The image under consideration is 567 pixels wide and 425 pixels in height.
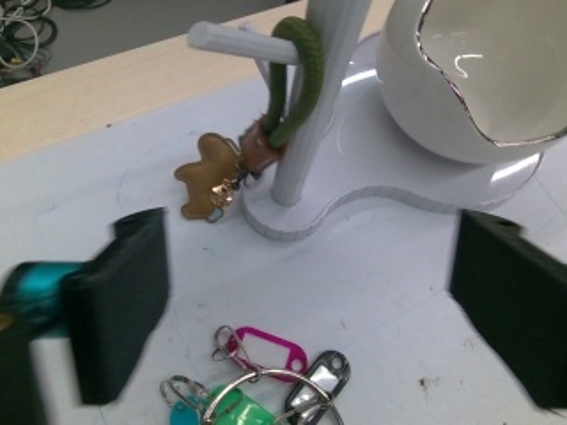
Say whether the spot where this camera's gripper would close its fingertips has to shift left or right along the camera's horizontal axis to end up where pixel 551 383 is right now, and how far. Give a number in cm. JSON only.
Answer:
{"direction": "right", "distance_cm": 4.2}

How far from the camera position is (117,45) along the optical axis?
1.120 meters

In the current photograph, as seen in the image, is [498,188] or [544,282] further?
[498,188]

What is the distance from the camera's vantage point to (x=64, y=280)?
0.212 ft

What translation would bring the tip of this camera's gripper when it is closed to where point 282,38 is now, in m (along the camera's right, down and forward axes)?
(-0.007, -0.065, 0.014)

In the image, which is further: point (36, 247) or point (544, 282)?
point (36, 247)

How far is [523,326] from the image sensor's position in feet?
0.251

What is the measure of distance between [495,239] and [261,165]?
0.133m

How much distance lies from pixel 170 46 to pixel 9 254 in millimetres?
208

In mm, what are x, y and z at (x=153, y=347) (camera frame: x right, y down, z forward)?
(-75, 78, 218)

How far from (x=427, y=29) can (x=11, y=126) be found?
31.2 cm

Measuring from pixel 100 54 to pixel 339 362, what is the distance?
1.175 m

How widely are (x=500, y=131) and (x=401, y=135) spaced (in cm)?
6.9

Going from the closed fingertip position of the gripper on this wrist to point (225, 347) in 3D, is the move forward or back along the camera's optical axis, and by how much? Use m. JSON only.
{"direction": "forward", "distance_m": 0.108}

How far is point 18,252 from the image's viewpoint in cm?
22.9

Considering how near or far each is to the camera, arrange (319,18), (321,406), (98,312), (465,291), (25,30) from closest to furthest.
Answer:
(98,312) → (465,291) → (319,18) → (321,406) → (25,30)

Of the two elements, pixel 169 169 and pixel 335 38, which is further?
pixel 169 169

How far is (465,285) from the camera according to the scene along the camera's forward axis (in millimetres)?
96

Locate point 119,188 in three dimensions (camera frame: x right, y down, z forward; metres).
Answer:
(-0.109, -0.016, 0.252)

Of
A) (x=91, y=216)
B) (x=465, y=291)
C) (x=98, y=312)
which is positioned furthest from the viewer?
(x=91, y=216)

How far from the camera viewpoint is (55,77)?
0.304 m

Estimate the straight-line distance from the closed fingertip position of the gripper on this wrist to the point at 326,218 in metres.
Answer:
0.152

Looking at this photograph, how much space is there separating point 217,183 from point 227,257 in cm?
4.8

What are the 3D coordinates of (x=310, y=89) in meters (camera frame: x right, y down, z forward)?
(0.010, -0.045, 0.139)

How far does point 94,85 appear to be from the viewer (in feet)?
0.999

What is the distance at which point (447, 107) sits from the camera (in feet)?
0.704

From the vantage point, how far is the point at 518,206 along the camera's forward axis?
28.8 cm
